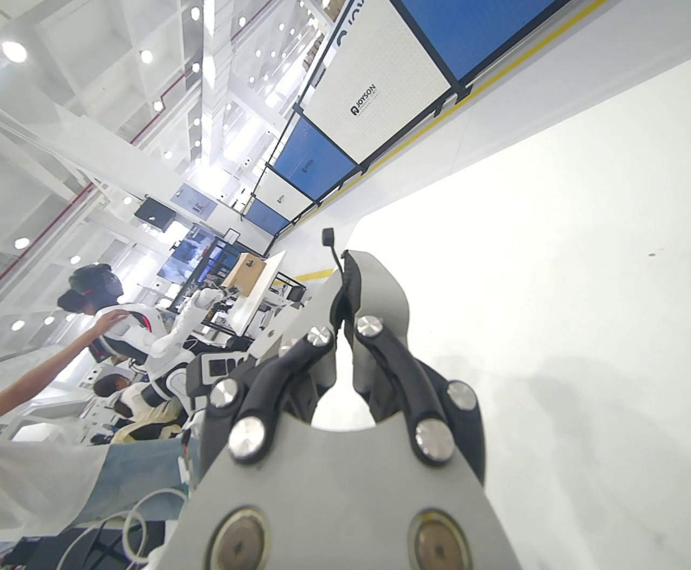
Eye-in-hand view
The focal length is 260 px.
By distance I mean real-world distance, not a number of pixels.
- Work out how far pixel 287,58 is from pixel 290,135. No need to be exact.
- approximately 12 ft
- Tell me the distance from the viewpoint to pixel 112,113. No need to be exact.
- approximately 15 ft
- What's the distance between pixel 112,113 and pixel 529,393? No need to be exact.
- approximately 24 ft
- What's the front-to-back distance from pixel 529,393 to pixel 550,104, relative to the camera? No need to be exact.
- approximately 3 ft
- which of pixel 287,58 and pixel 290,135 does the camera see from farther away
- pixel 287,58
